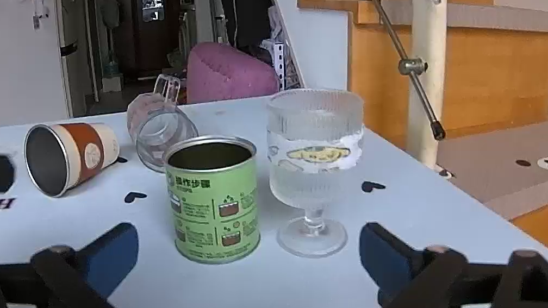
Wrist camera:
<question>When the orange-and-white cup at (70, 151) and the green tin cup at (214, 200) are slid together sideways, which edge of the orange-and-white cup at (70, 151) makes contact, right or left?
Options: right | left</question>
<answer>right</answer>
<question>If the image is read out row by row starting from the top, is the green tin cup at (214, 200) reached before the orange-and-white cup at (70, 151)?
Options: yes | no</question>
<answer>no</answer>
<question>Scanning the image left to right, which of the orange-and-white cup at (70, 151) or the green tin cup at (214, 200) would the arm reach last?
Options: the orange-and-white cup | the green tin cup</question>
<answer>the green tin cup</answer>
